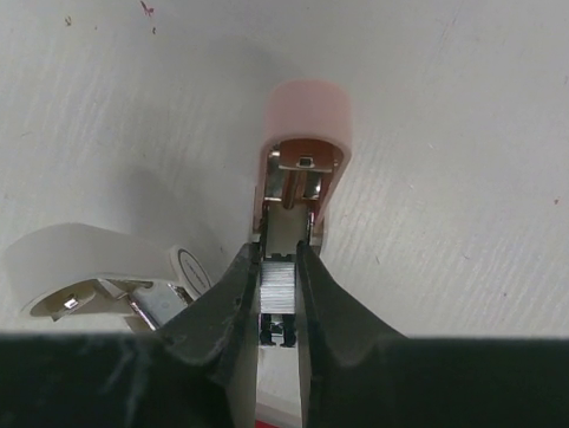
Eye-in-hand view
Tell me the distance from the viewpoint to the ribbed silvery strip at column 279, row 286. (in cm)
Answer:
The ribbed silvery strip at column 279, row 286 is at a depth of 15.5 cm.
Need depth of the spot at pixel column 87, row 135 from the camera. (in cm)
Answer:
The camera sees the spot at pixel column 87, row 135 at a depth of 16.5 cm.
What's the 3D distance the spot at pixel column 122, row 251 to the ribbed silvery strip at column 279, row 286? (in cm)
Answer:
As the crow flies, the spot at pixel column 122, row 251 to the ribbed silvery strip at column 279, row 286 is 5.3 cm.
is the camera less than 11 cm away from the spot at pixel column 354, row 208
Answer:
nope
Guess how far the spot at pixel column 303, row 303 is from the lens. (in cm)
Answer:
The camera's distance to the spot at pixel column 303, row 303 comes out to 9.8 cm.
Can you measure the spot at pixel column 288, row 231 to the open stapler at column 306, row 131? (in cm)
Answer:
The vector from the spot at pixel column 288, row 231 to the open stapler at column 306, row 131 has a length of 5.8 cm.
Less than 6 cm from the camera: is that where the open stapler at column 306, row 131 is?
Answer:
nope
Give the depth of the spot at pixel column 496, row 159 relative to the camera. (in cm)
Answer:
The distance between the lens and the spot at pixel column 496, row 159 is 17.5 cm.
